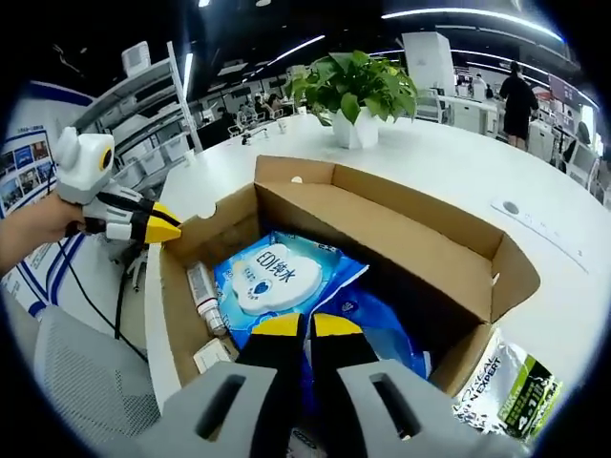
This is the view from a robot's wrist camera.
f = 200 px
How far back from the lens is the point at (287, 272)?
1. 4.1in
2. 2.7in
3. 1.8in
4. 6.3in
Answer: 4
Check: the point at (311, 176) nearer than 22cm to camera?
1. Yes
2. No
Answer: 2
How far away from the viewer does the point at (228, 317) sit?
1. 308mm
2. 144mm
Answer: 2
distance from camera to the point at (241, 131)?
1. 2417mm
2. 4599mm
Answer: 2
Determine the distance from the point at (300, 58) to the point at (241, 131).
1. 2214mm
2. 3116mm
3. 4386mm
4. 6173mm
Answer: 2
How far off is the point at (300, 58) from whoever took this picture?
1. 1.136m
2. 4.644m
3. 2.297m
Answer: 2
